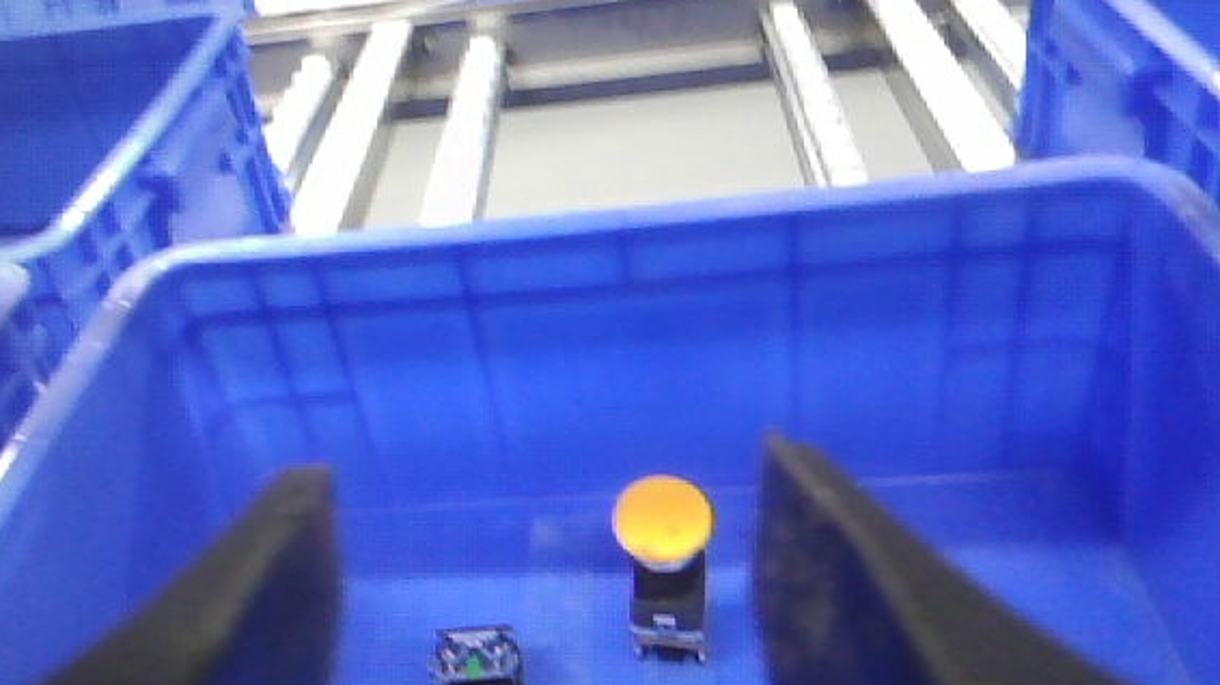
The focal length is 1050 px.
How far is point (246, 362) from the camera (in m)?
0.482
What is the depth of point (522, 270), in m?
0.444
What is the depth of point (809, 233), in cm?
42.4
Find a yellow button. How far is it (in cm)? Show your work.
Pixel: (662, 520)
Edges: (629, 486), (694, 552)
Size in pixels = sqrt((694 - 629)^2 + (552 - 486)^2) = 93 px
True size: about 3.6 cm
Depth = focal length * true size / size in pixels = 1050 * 3.6 / 93 = 40.6 cm
